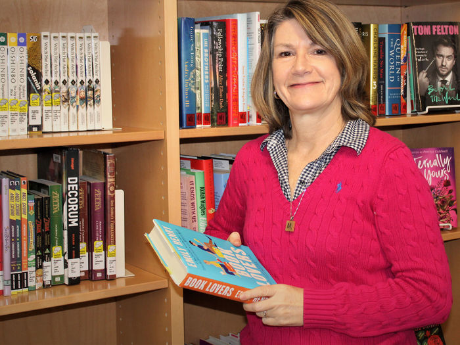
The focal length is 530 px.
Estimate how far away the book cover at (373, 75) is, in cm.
172.1
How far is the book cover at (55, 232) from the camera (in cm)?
132.8
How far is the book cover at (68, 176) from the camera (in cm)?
133.8
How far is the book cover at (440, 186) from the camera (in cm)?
186.2
